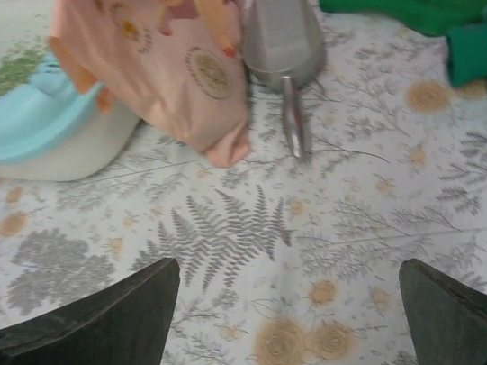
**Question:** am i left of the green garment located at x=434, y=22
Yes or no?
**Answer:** Yes

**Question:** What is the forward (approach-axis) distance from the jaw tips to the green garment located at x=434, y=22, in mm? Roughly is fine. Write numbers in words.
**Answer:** Three hundred twenty-two millimetres

